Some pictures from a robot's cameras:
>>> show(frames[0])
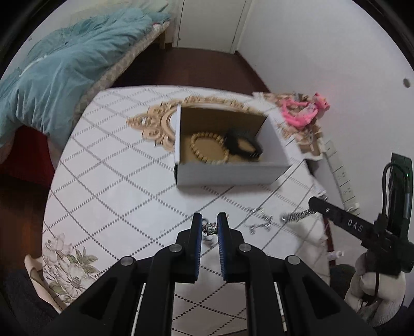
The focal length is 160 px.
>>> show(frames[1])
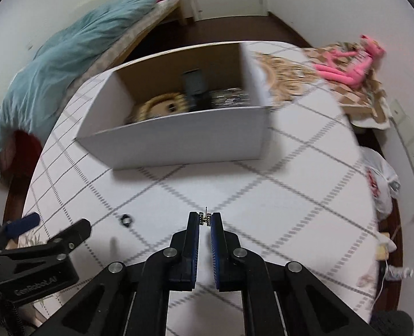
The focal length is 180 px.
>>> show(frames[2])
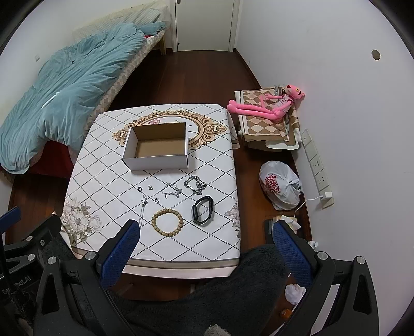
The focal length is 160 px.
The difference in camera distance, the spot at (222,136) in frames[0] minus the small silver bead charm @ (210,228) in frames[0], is 19 cm.
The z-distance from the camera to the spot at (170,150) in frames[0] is 29 cm.
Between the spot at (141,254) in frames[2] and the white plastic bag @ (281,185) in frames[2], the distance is 68 cm.
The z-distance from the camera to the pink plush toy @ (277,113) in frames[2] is 75 cm.
